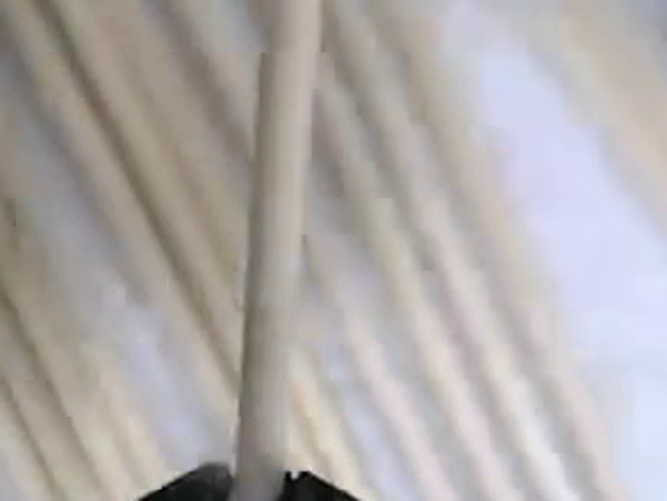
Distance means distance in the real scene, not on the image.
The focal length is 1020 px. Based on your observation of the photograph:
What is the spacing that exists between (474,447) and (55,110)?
100 mm

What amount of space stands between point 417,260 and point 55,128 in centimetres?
7.0

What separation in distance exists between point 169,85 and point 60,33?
0.79 inches

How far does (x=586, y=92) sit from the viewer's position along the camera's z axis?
200 mm

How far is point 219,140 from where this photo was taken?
185 millimetres

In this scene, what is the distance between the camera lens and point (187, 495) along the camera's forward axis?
13.3 cm

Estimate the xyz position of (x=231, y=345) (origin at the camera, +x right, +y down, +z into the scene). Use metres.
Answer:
(-0.019, 0.017, 0.186)

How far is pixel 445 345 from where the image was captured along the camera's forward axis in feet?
0.64

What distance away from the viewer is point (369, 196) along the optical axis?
19.1cm

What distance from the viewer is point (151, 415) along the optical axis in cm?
18.5

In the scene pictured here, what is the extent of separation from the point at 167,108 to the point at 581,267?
0.08 meters

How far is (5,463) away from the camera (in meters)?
0.18

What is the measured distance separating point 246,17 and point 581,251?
77mm

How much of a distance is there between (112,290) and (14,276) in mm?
17

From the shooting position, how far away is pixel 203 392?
0.19m

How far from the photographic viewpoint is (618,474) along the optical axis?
0.20 metres

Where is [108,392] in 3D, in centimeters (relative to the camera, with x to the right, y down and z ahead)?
(-4.1, 2.6, 18.2)

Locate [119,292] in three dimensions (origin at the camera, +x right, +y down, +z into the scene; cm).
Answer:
(-3.8, 0.7, 18.2)
